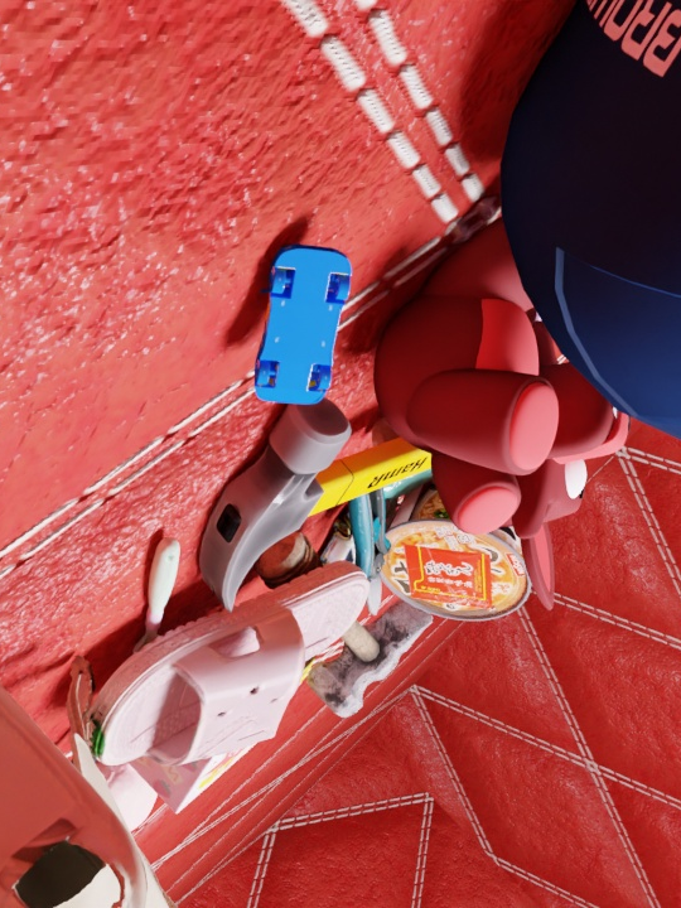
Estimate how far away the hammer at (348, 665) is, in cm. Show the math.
Edge pixels: (263, 552), (391, 673)
True span across the view ≈ 13.8 cm
Span in the image = sqrt((391 - 263)^2 + (673 - 552)^2) = 176 px
Focal length ≈ 1160 px
Depth = focal length * true span / span in the image = 1160 * 13.8 / 176 = 91.0 cm
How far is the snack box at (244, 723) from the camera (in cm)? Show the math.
Edge pixels: (132, 767), (299, 629)
True span across the view ≈ 15.2 cm
Span in the image = sqrt((299 - 132)^2 + (767 - 629)^2) = 217 px
Depth = focal length * true span / span in the image = 1160 * 15.2 / 217 = 81.3 cm
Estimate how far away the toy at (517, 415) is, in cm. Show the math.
Edge pixels: (379, 340), (552, 601)
True span across the view ≈ 17.7 cm
Span in the image = sqrt((552 - 379)^2 + (601 - 340)^2) = 313 px
Depth = focal length * true span / span in the image = 1160 * 17.7 / 313 = 65.6 cm
